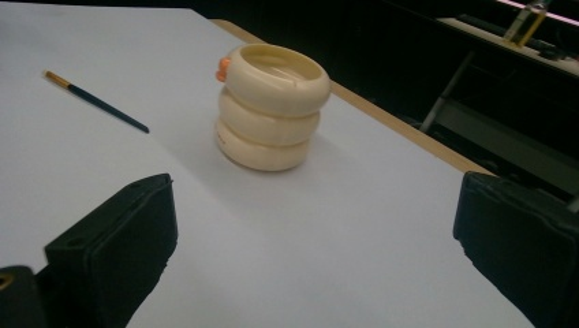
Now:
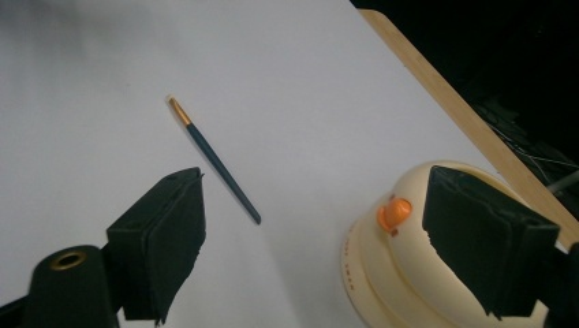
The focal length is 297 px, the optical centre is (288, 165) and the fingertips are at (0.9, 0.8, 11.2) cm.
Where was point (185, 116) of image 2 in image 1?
[63, 81]
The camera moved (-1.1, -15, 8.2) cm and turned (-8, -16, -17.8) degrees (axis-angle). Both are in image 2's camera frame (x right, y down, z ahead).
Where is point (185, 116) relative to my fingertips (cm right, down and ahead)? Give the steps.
In image 1: (63, 81)
Lens distortion: small
With the camera's turn undone = (63, 81) rotated by (8, 16, 17.8) degrees = (200, 1)
Disparity in y = 1 - 116 = -115 px
Pixels from centre = 1 - 165 = -164 px
Depth = (focal length × move down - pixels from centre × move ahead) / disparity = (297 × (-15) - (-164) × 8.2) / (-115) = (-4455 - (-1344.8)) / (-115) = -3110.2 / (-115) = 27.0 cm
Right of the camera = (x - centre x) × depth / focal length = (185 - 288) × 27.0 / 297 = -9.4 cm
Down from the camera = (y - centre y) × depth / focal length = (116 - 165) × 27.0 / 297 = -4.5 cm
From the fingertips = (right, down, depth) - fingertips = (-9.4, -4.5, 27.0) - (0.9, 0.8, 11.2) = (-10.3, -5.3, 15.8) cm
Would closing now pinch that exact spot? no
